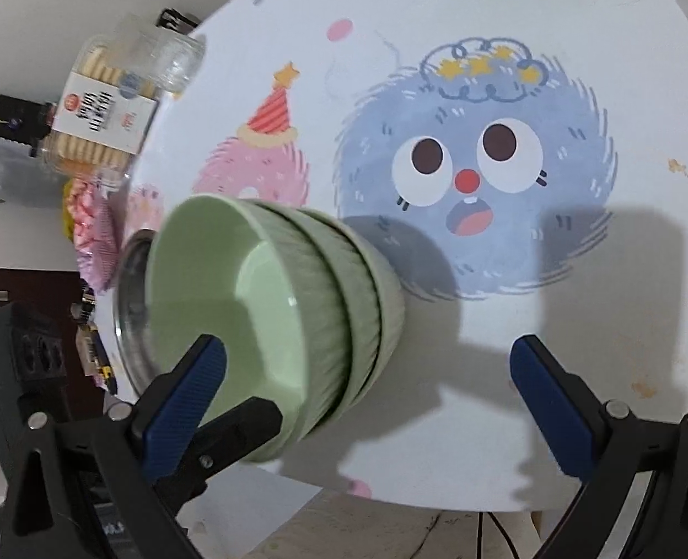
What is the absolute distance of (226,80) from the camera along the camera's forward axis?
11.67 inches

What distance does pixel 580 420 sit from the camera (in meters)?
0.061

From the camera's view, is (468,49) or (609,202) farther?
(468,49)

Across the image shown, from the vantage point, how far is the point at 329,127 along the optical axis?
227 mm

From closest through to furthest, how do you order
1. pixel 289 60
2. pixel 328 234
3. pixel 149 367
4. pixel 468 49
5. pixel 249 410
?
pixel 249 410 < pixel 328 234 < pixel 468 49 < pixel 289 60 < pixel 149 367

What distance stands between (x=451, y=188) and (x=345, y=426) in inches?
6.92

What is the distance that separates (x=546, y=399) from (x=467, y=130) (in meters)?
0.156

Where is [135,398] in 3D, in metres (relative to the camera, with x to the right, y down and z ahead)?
(-0.326, 0.194, 0.436)

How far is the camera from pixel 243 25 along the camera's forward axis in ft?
0.945

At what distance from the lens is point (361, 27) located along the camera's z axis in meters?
0.210

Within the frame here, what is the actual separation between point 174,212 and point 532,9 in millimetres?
246

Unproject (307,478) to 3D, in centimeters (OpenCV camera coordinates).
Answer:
(-3.3, 17.0, 25.2)

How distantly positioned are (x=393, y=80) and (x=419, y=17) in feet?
0.189

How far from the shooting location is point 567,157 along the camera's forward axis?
146mm

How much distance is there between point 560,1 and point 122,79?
50.2cm

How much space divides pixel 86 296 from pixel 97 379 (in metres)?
0.162

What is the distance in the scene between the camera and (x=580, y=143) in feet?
0.460

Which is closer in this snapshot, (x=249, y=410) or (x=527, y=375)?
(x=527, y=375)

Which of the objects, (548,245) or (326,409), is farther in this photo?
(548,245)

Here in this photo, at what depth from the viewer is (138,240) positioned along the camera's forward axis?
28.4cm

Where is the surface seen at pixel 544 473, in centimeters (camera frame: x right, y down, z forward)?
(11.8, 12.4, 15.6)

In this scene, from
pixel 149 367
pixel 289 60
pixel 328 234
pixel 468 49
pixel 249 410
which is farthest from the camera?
pixel 149 367

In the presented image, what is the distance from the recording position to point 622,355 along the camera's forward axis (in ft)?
0.439
